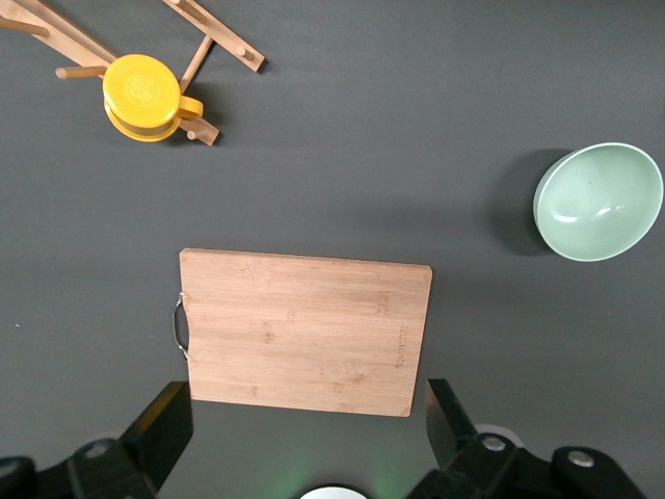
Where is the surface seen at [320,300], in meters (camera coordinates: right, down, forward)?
(-0.020, 0.063, 0.539)

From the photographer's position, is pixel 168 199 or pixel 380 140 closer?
pixel 380 140

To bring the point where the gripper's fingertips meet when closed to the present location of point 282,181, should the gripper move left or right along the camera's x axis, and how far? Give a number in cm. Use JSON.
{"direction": "left", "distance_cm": 5.6}

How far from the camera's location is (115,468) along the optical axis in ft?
0.322

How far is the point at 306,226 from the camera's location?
520 mm

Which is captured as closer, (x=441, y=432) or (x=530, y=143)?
(x=441, y=432)

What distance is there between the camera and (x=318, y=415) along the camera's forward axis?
616mm

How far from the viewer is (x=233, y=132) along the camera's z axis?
48.5 centimetres

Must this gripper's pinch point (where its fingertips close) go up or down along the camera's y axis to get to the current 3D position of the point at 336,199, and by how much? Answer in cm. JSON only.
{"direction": "up", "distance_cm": 13.1}

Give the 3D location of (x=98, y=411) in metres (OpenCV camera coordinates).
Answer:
(-0.377, 0.250, 0.634)

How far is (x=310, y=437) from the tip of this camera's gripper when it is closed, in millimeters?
520

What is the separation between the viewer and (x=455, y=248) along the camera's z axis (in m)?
0.522

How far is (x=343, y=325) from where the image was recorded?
550 millimetres

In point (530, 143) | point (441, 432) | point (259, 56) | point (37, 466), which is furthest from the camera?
point (37, 466)

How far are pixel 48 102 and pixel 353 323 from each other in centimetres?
46.8

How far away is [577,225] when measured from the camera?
0.490 metres

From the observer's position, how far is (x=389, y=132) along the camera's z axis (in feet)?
1.568

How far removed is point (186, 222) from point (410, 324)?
327 mm

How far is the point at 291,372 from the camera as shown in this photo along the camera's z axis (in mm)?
580

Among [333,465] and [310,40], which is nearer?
[310,40]

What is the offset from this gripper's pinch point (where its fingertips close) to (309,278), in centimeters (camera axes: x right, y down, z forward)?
(-2.4, -3.1, 36.5)

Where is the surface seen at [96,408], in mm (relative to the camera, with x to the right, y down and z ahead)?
(-379, 244, 632)

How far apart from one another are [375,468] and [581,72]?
62.3 centimetres

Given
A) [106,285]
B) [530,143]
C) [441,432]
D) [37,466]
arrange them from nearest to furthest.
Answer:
[441,432]
[530,143]
[106,285]
[37,466]

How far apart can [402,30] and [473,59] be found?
3.37 inches

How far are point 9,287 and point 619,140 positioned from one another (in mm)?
823

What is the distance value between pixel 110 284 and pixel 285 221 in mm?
266
